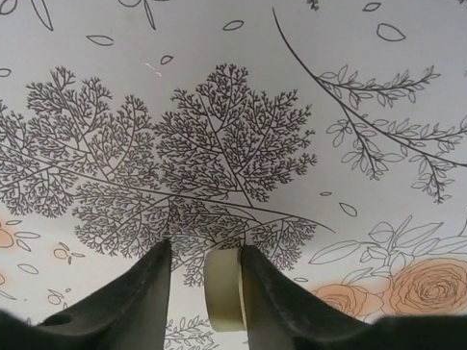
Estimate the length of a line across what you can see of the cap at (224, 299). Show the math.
Physical size ≈ 3.1 cm
Edges: (220, 249), (228, 331)
Size in the image = √((228 - 220)² + (331 - 249)²) = 82 px
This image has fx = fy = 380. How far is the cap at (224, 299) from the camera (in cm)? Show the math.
Depth = focal length × physical size / size in the image = 380 × 3.1 / 82 = 14.4 cm
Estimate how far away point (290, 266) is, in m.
0.15
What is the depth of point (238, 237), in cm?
14.6
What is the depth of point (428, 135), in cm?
12.1
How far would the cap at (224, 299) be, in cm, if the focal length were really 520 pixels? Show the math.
Depth = focal length × physical size / size in the image = 520 × 3.1 / 82 = 19.7 cm
